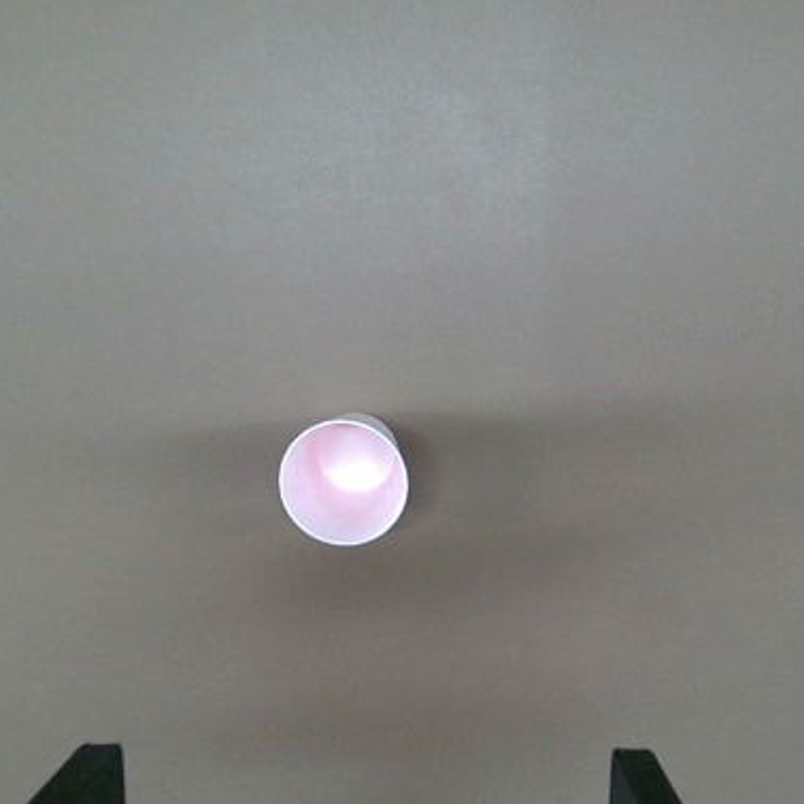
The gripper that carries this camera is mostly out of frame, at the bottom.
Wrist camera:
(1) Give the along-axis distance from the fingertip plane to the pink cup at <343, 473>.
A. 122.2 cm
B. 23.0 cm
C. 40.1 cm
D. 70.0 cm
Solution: C.
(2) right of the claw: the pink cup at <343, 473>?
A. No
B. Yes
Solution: A.
